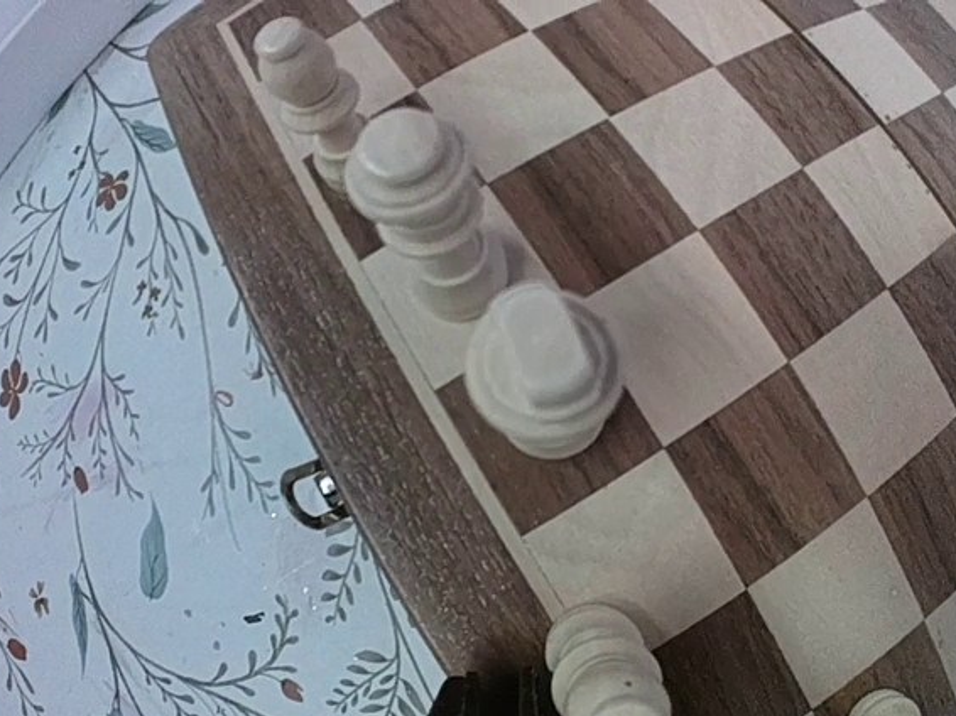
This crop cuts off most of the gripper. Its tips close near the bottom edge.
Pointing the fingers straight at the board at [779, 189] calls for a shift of 58 mm to the right and 83 mm up.
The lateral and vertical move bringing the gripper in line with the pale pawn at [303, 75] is 31 mm to the left and 100 mm up.
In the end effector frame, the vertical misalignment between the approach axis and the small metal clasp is 21 mm up.
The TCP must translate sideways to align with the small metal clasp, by 43 mm to the left.
